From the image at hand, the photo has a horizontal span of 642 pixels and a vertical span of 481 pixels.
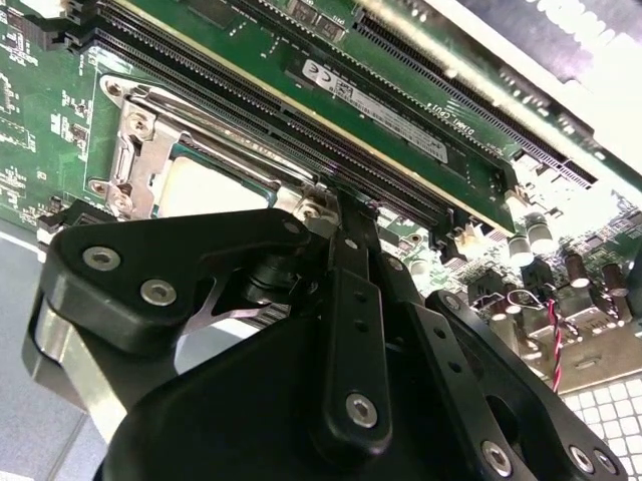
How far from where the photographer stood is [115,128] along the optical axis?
0.492 ft

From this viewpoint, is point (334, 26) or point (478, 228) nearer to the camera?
point (334, 26)

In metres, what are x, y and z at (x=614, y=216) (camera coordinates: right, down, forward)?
(0.106, -0.008, 0.141)

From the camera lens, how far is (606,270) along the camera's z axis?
0.157 metres

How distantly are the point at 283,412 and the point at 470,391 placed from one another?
0.039m

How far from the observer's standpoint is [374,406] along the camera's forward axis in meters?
0.065

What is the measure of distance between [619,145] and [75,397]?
10.0 centimetres

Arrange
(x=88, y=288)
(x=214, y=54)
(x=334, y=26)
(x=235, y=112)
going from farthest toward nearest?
(x=235, y=112) > (x=334, y=26) > (x=214, y=54) > (x=88, y=288)

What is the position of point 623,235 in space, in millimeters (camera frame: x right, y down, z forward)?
(113, -1, 146)

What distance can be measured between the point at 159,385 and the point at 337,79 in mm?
86

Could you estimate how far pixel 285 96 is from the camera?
0.304 feet

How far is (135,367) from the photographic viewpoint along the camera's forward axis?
0.223 ft

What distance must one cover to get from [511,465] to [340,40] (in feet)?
0.356

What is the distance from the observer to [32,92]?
145 millimetres

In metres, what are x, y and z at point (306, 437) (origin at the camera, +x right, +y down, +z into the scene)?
(-0.002, 0.031, 0.062)

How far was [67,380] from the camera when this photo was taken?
0.077 metres

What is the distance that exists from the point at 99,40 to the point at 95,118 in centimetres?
3.7

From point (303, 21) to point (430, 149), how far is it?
5.1 cm

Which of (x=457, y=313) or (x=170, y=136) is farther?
(x=170, y=136)

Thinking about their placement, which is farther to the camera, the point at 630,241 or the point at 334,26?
the point at 630,241

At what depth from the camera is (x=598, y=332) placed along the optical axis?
16.4cm

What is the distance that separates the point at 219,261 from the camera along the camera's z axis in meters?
0.090

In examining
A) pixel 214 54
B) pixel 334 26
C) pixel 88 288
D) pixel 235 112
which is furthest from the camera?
pixel 235 112
